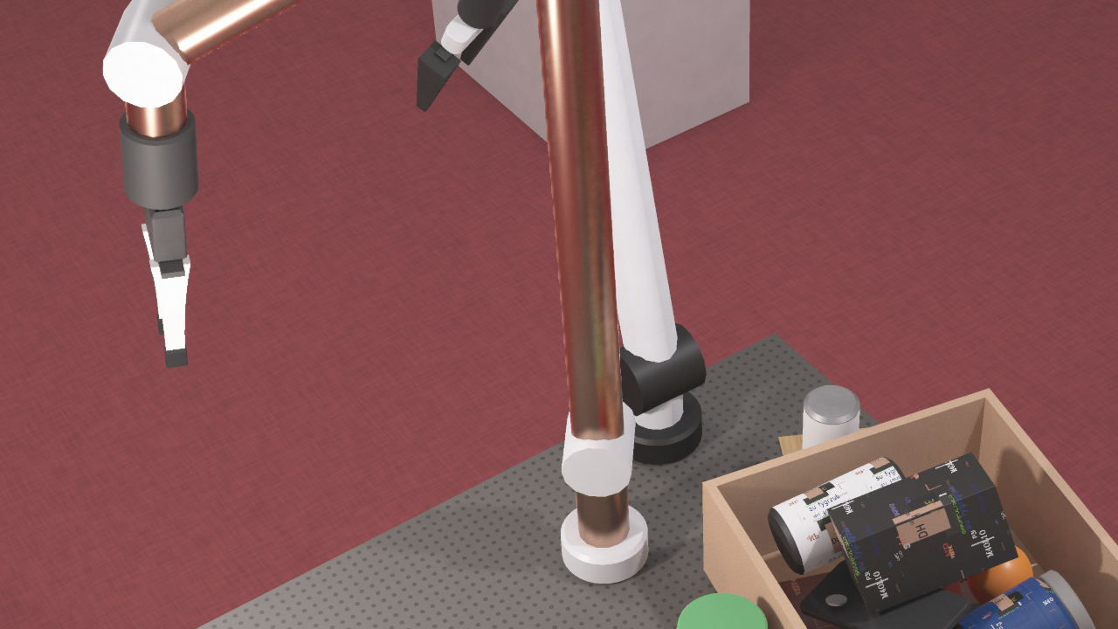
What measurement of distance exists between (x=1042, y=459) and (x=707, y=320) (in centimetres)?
165.3

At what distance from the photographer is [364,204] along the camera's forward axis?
12.763 ft

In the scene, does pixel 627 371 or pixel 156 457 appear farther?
pixel 156 457

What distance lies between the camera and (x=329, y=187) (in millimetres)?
3935

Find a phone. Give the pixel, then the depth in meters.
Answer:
[900,616], 1.867 meters

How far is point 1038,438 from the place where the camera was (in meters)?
3.353

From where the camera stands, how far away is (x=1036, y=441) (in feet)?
10.984

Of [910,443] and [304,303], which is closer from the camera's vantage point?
[910,443]

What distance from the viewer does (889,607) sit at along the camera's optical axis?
1871mm

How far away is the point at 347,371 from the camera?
11.667 ft

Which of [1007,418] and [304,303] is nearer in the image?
[1007,418]

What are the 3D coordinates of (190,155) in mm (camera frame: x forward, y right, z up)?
(1772, -305, 131)

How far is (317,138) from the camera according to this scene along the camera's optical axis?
4050 mm

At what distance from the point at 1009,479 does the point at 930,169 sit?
190.7 centimetres

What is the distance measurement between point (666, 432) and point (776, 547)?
17.2cm

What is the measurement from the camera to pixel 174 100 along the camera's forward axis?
1728 mm

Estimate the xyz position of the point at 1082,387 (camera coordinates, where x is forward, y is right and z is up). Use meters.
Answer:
(3.433, 0.841, -0.117)

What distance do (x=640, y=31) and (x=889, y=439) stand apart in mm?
1885
